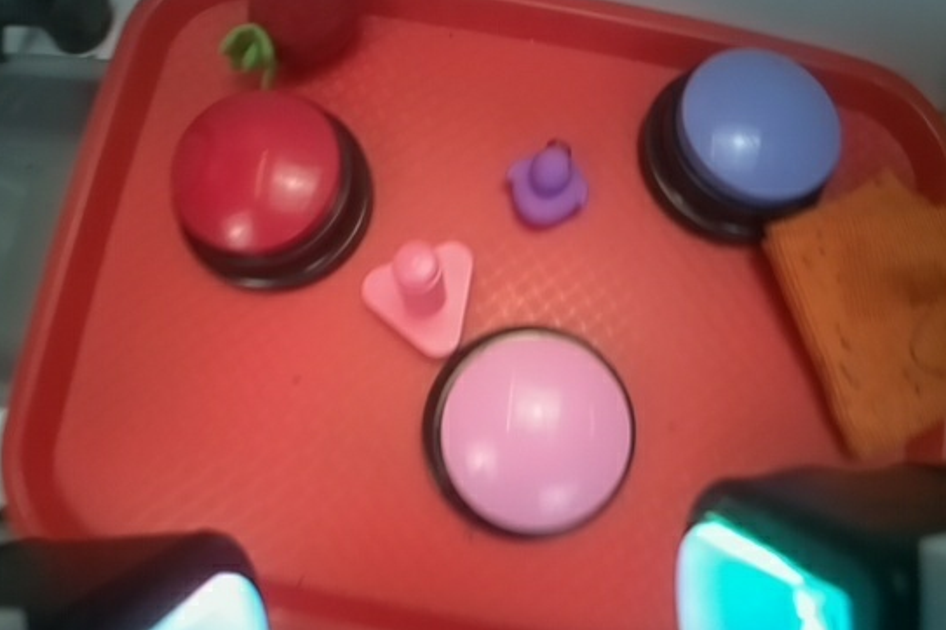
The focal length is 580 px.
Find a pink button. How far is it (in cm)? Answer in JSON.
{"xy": [532, 430], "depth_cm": 21.1}
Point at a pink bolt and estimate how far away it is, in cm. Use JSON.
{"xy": [420, 291], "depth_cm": 20.4}
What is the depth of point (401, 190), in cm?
25.7
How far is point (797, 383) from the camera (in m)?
0.247
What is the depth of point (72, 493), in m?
0.235
